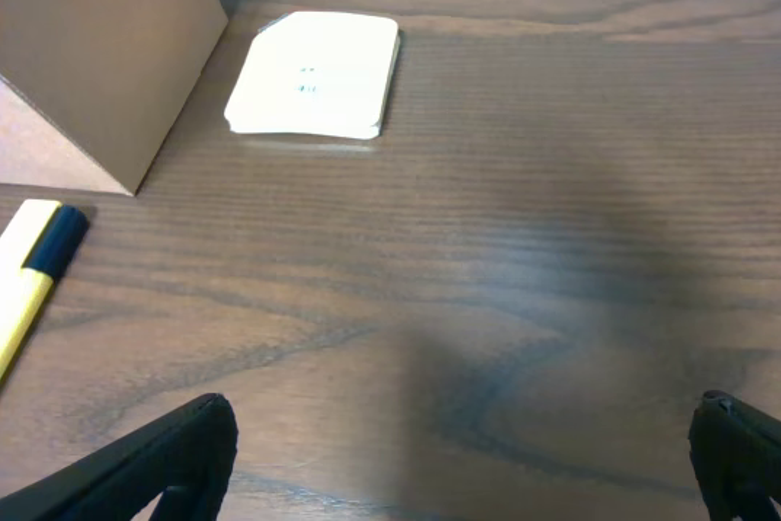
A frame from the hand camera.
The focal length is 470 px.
How far ahead of the fingertips is the yellow highlighter near (28, 278), measured along the gripper's pointing direction? Use centimetres. Digits only.
10.3

From the tips of the fingers, how far forward along the approach axis is the box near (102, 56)? Use centimetres. Digits only.
14.0

Where does the yellow highlighter near (28, 278) sit, left or right, with respect to the gripper?
left

how far should the hand go to the side and up or down to be in front of the box
Use centimetres. Digits only. Use signs: + is right and down.
[-15.0, -6.6]

